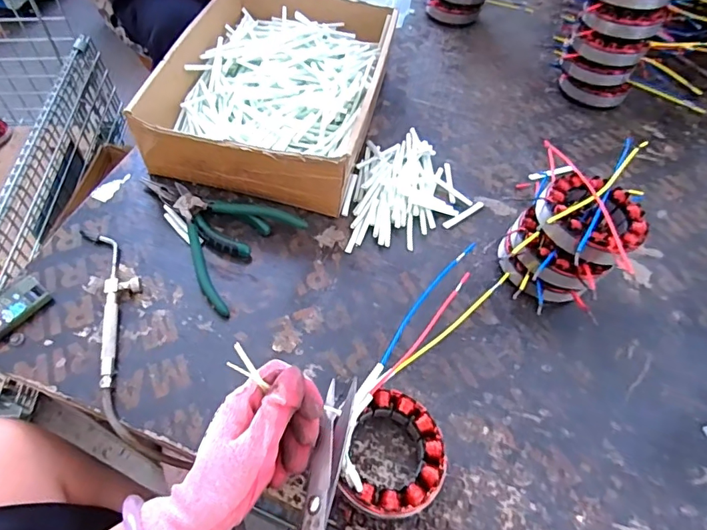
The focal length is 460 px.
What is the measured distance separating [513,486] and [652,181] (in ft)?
1.36

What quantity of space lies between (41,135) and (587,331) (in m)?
0.94

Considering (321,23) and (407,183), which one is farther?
(321,23)

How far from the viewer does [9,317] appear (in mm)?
396

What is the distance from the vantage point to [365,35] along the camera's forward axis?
63.4cm

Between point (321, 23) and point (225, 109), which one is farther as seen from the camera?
point (321, 23)

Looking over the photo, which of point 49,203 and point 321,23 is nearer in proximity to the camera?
point 321,23

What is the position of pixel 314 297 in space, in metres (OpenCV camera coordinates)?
(-0.040, 0.031, 0.453)

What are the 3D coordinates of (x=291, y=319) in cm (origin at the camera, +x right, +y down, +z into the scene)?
(-6.0, 5.0, 43.8)

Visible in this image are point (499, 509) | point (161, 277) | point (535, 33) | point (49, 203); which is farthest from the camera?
point (49, 203)

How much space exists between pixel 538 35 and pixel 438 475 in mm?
699

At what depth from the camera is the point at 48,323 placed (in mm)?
409

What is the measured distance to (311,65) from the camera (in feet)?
1.90

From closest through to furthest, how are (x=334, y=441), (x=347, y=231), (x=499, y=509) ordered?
1. (x=334, y=441)
2. (x=499, y=509)
3. (x=347, y=231)

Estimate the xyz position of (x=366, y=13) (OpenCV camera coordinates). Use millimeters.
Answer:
(17, -351, 618)

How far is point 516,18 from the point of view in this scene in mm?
768

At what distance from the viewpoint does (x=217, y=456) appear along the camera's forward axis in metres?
0.31

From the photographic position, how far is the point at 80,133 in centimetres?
98.1

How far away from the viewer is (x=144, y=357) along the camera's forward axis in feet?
1.31

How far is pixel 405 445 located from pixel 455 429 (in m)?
0.04

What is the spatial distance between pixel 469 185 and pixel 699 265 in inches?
9.59

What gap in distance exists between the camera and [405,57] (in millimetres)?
685

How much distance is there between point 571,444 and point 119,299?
0.41 meters
